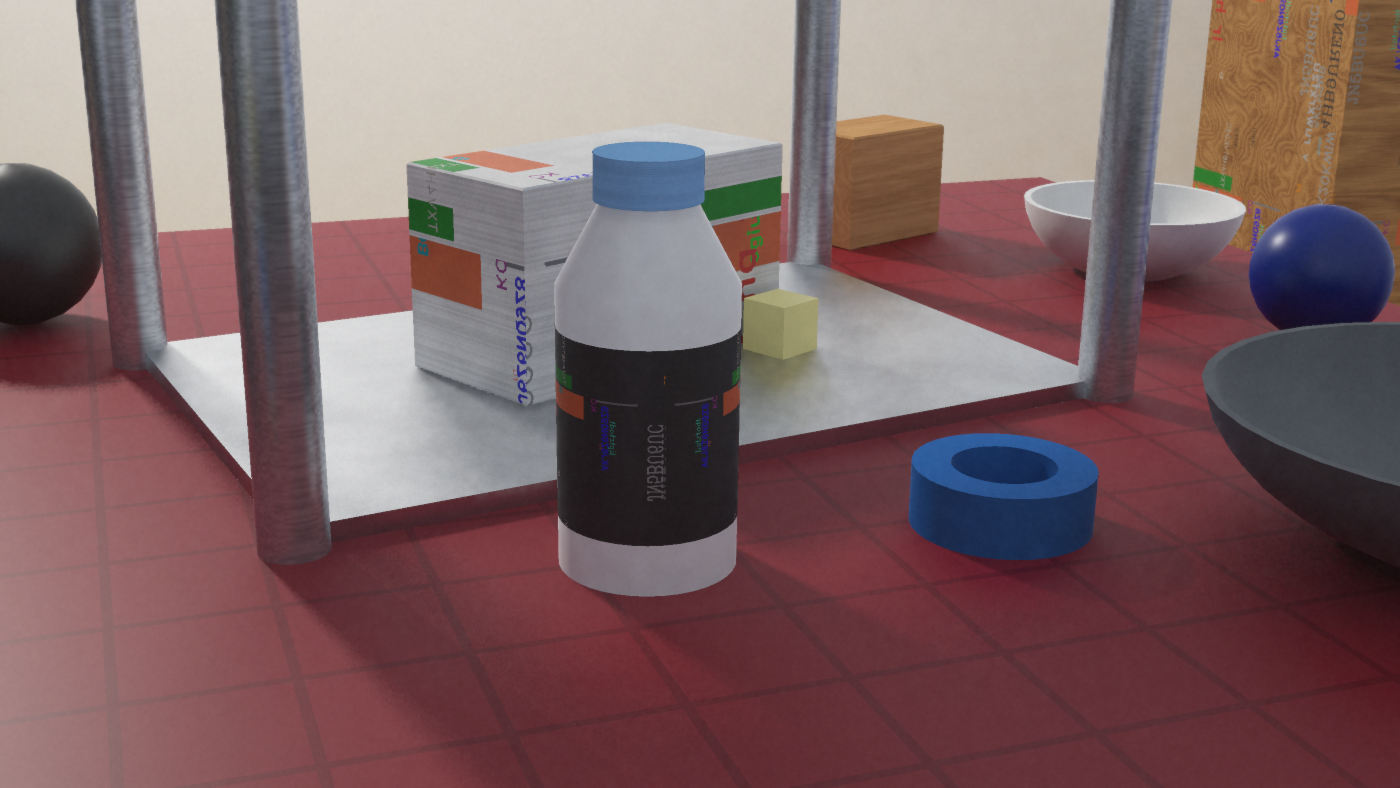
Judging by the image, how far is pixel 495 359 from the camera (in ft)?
1.955

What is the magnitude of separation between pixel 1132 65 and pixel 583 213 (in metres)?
0.198

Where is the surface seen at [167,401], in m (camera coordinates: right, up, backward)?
(-0.194, -0.003, -0.612)

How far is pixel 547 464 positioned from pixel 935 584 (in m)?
0.136

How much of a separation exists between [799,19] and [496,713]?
444 millimetres

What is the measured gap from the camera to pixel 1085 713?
402 millimetres

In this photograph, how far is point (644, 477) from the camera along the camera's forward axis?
17.69 inches

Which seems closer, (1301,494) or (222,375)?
(1301,494)

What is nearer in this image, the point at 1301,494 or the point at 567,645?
the point at 567,645

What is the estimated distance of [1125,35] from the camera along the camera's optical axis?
58.3 cm

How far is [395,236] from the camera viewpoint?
86.3 cm

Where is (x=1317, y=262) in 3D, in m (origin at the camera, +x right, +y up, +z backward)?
(0.246, 0.052, -0.671)

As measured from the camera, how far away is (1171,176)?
3.073 meters

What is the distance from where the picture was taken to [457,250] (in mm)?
597

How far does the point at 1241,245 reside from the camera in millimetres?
2664

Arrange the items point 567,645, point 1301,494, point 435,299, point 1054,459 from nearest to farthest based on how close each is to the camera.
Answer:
point 567,645 < point 1301,494 < point 1054,459 < point 435,299

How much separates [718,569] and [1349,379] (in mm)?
242
